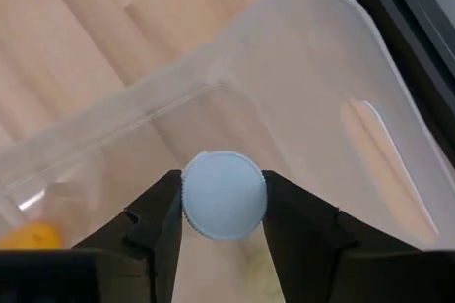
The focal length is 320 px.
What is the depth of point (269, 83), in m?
0.170
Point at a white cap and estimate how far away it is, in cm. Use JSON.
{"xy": [224, 189], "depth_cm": 9.4}
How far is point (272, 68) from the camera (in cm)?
17.1
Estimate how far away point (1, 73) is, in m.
0.148
